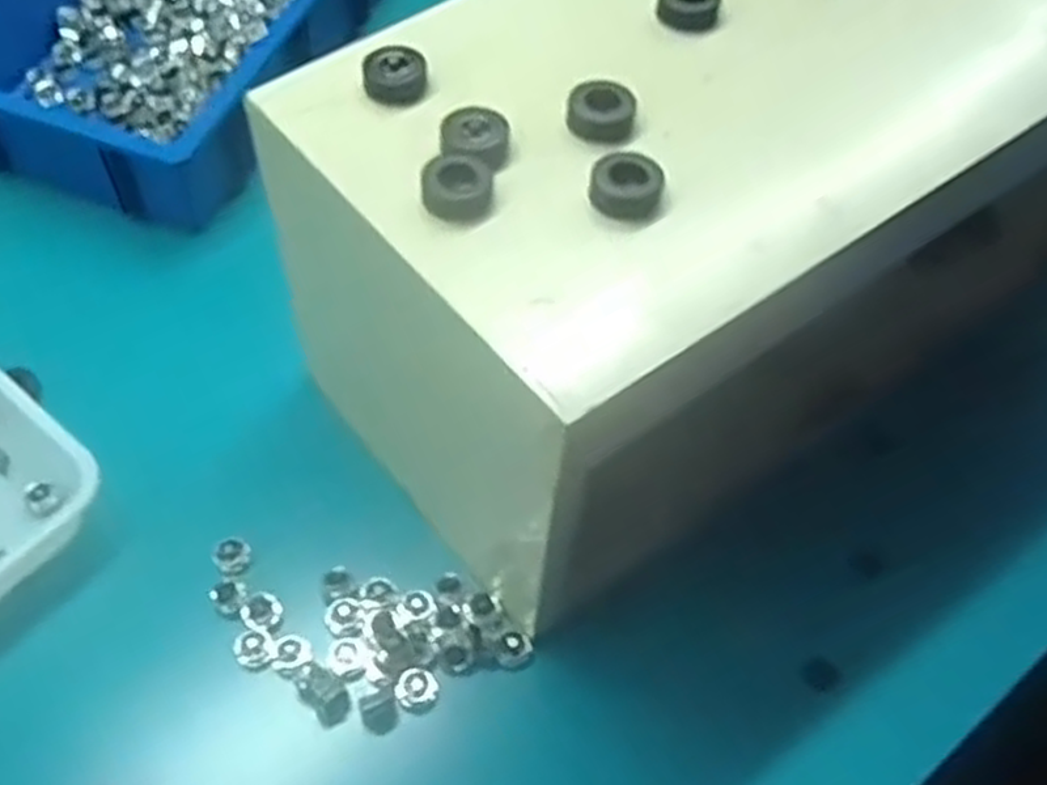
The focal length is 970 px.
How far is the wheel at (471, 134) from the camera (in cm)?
52.6
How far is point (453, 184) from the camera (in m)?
0.499
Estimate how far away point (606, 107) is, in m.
0.527
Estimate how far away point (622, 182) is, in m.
0.495
